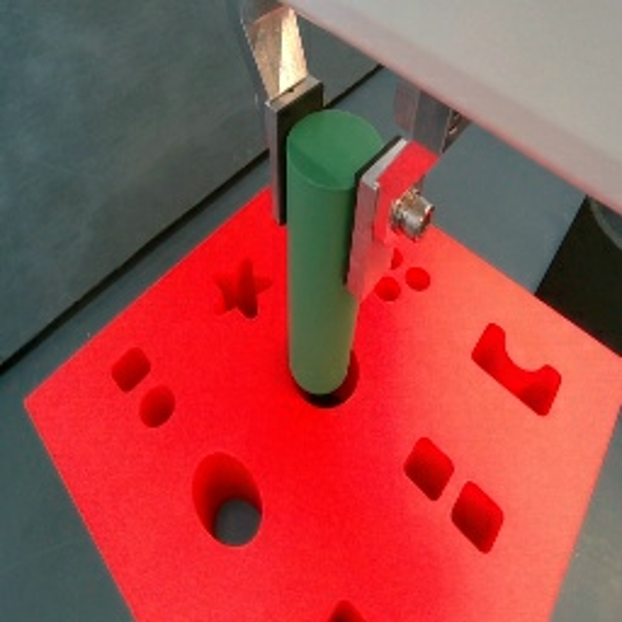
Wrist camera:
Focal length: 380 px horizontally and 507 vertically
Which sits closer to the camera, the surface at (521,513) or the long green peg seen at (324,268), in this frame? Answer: long green peg seen at (324,268)
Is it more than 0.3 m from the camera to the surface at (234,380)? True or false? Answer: False
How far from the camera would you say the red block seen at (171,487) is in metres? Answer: 0.174
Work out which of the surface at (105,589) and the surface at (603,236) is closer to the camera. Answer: surface at (105,589)
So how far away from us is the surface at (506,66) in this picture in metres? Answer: 0.062
